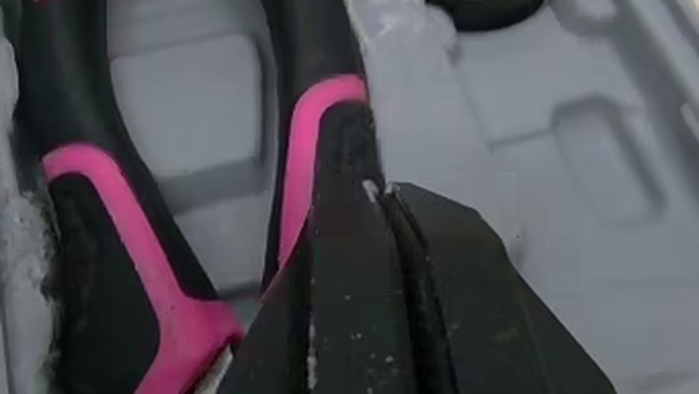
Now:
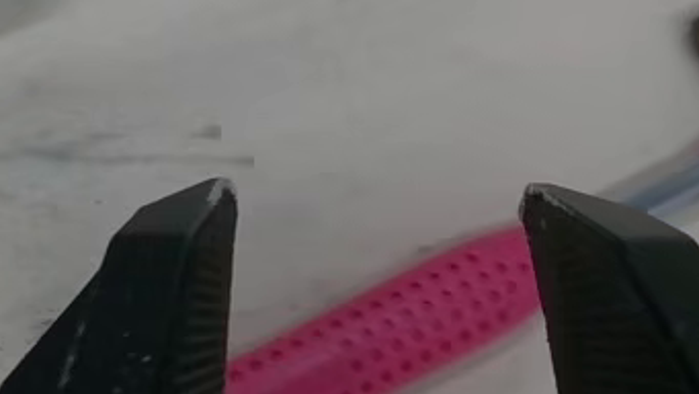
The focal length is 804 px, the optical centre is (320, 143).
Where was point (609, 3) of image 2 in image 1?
out of view
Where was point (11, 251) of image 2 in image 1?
out of view
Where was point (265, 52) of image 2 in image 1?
out of view
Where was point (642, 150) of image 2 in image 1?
out of view
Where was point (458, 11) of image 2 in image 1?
out of view
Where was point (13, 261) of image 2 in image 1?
out of view
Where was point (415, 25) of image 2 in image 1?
out of view
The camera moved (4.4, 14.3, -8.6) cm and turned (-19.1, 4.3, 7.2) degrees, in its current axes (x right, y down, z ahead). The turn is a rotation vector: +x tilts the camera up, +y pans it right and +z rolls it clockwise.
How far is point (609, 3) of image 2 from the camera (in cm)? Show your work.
In image 1: out of view, so can't triangulate
Depth ≈ 19.5 cm
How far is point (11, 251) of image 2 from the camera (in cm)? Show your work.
In image 1: out of view, so can't triangulate
Depth ≈ 16.8 cm
